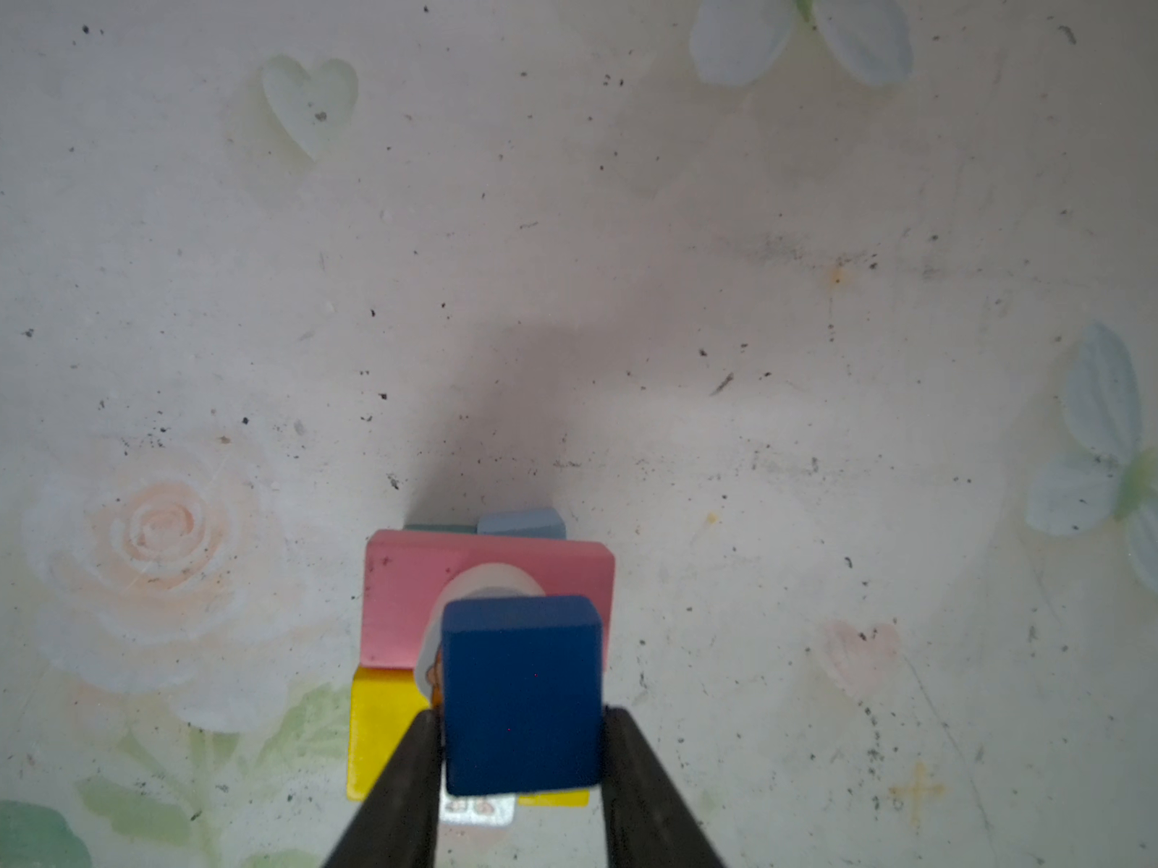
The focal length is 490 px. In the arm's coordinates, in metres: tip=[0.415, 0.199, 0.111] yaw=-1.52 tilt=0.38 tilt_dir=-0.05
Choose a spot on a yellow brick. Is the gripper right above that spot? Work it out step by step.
Yellow brick: at (387, 700)
Where the gripper would land: (516, 736)
Offset right in the image ≈ -0.030 m
Offset up in the image ≈ -0.006 m (measured parallel to the ground, though from here the point appears above the landing spot)
Image right, in the arm's axes = (cos(yaw), sin(yaw)) = (cos(-1.52), sin(-1.52)) = (0.051, -0.999)
Image up, in the arm's axes = (-sin(yaw), cos(yaw)) = (0.999, 0.051)
Move = offset right × image right + offset up × image up = -0.030 × (0.051, -0.999) + (-0.006) × (0.999, 0.051) = (-0.008, 0.030) m
New position = tip + move = (0.415, 0.199) + (-0.008, 0.030) = (0.407, 0.229) m
Distance to move = √((-0.008)² + 0.030²) = 0.031 m
Lined up (within 0.02 m)? 0.031 ≥ 0.02, so no
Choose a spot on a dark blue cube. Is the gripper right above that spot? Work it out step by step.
Dark blue cube: at (522, 646)
Where the gripper would land: (516, 736)
Offset right in the image ≈ 0.001 m
Offset up in the image ≈ 0.019 m
Image right, in the arm's axes = (cos(yaw), sin(yaw)) = (cos(-1.52), sin(-1.52)) = (0.051, -0.999)
Image up, in the arm's axes = (-sin(yaw), cos(yaw)) = (0.999, 0.051)
Move = offset right × image right + offset up × image up = 0.001 × (0.051, -0.999) + 0.019 × (0.999, 0.051) = (0.019, 0.000) m
New position = tip + move = (0.415, 0.199) + (0.019, 0.000) = (0.434, 0.199) m
Distance to move = √(0.019² + 0.000²) = 0.019 m
Lined up (within 0.02 m)? 0.019 < 0.02, so yes
